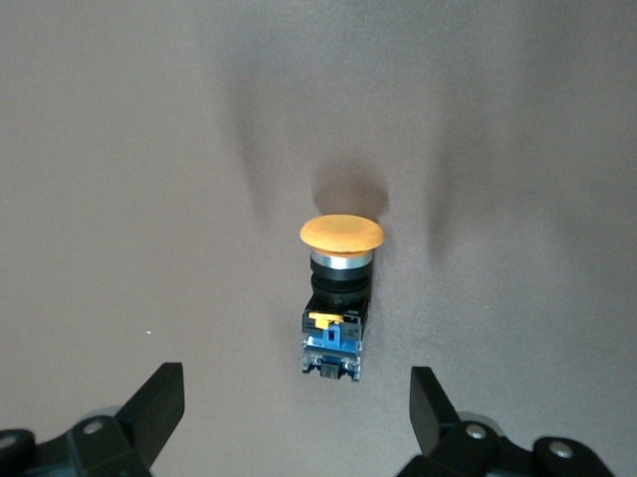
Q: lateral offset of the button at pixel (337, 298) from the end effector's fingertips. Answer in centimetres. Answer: Right 1.8 cm.
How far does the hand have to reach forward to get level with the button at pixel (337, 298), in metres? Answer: 0.014 m.
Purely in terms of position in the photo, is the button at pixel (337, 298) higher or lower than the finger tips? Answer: Higher.
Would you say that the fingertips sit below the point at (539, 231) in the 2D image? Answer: Yes.
